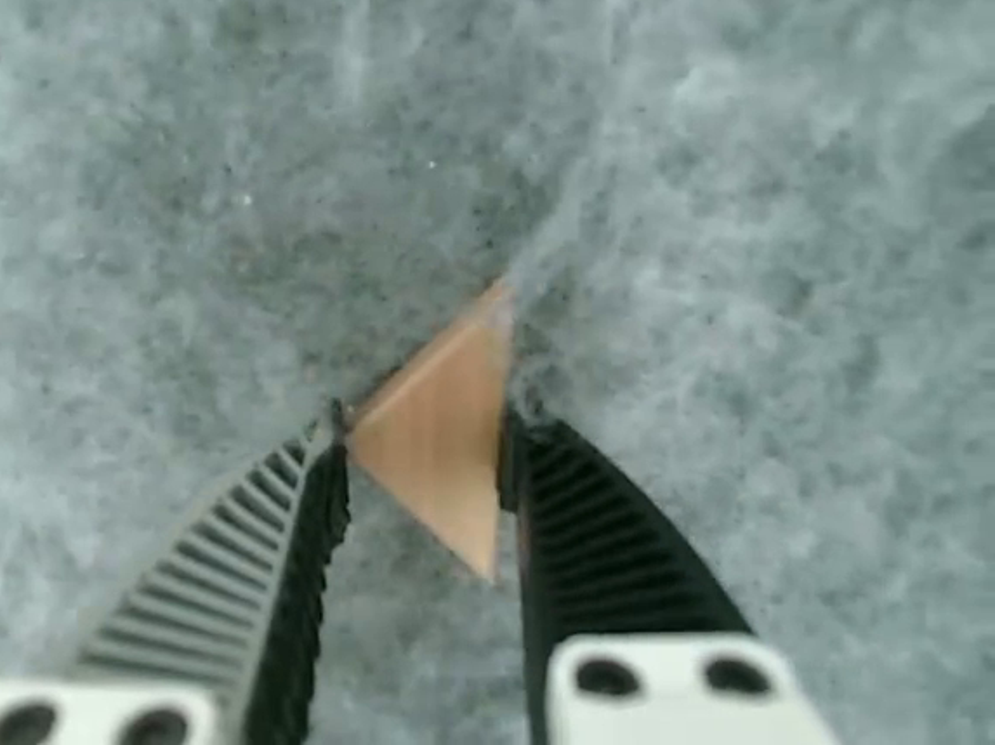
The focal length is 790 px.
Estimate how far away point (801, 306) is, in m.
0.119
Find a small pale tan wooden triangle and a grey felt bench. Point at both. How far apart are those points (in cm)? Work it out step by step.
Small pale tan wooden triangle: at (443, 405), depth ≈ 11.2 cm
Grey felt bench: at (144, 139), depth ≈ 11.3 cm
Gap across the image ≈ 5.7 cm
Depth gap = 11.3 − 11.2 = 0.1 cm
Distance = √(gap across the image² + depth gap²) = √(5.7² + 0.1²) = 5.7 cm
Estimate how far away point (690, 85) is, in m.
0.111
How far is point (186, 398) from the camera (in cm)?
12.2
